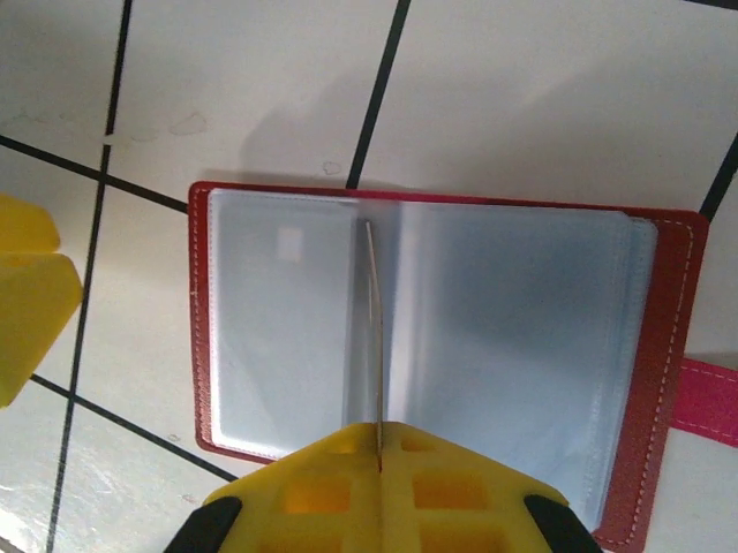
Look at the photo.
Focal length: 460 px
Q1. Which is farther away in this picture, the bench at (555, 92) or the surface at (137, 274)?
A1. surface at (137, 274)

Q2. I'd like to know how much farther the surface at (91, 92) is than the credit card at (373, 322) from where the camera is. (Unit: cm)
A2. 2.8

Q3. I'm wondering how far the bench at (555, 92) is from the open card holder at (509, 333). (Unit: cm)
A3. 7.0

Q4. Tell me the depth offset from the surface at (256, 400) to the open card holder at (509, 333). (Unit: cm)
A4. -3.1

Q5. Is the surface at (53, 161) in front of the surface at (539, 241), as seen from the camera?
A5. no

